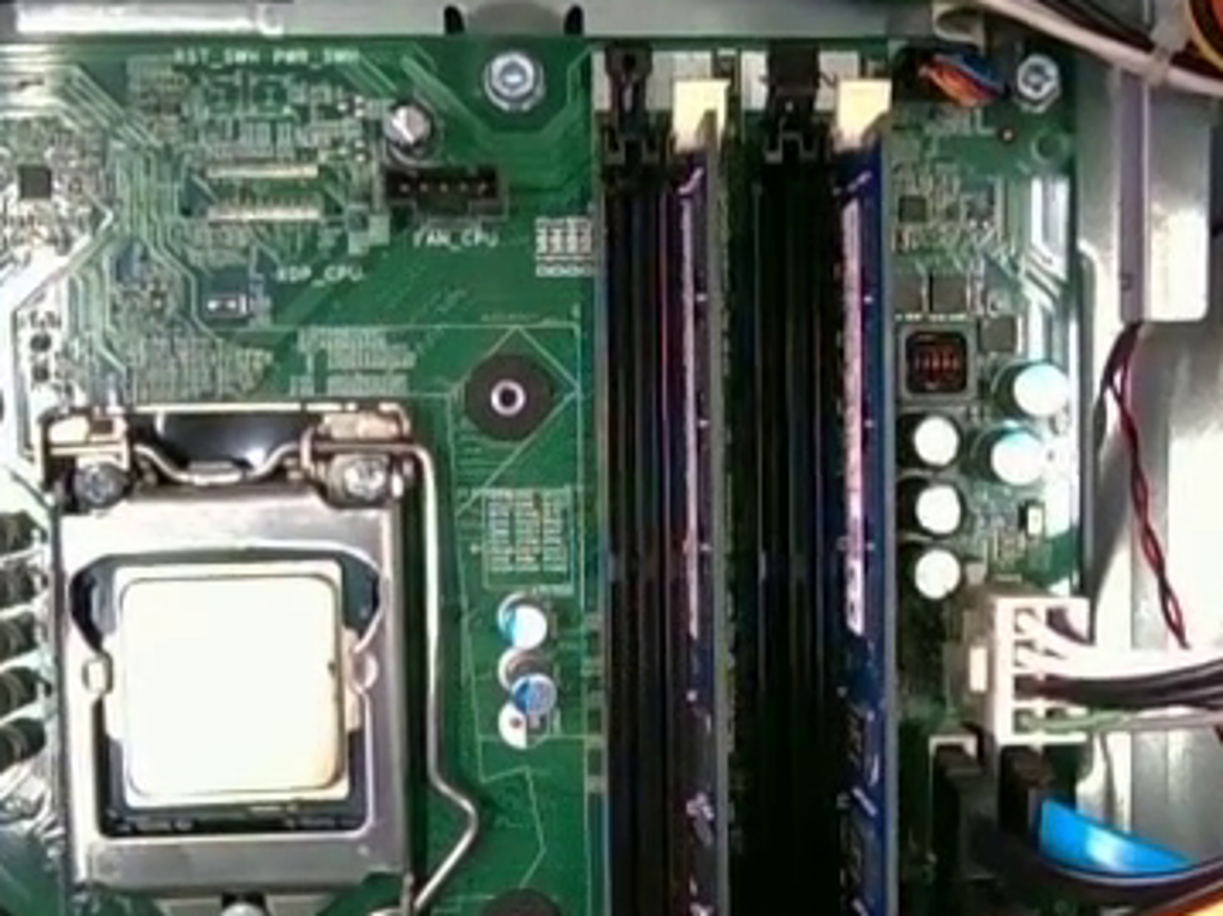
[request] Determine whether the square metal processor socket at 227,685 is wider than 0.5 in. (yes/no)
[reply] yes
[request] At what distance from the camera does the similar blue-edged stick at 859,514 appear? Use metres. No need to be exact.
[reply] Roughly 0.17 m from the viewpoint.
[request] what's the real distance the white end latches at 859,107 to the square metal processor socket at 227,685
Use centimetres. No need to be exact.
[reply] ~11 cm
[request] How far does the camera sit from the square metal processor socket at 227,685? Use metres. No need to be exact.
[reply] 0.18 m from the camera.
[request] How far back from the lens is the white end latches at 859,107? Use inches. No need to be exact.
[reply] It's roughly 7 in from the lens.
